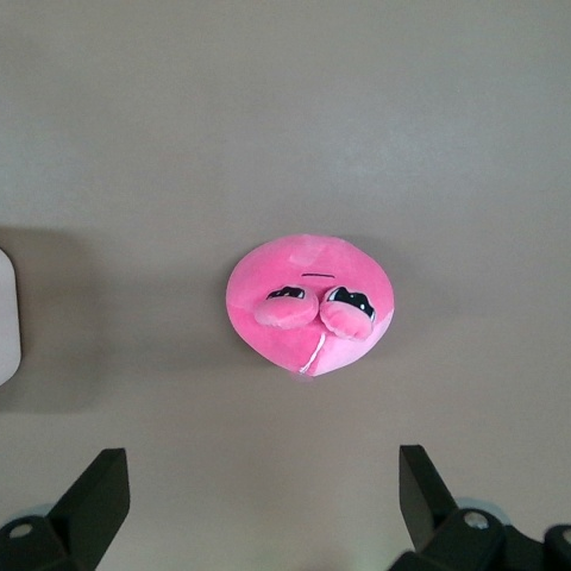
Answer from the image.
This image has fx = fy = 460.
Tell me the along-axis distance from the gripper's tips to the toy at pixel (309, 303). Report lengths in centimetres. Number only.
26.5
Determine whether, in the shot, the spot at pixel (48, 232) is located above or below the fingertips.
above
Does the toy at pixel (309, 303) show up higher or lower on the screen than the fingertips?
higher
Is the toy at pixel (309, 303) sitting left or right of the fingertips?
right
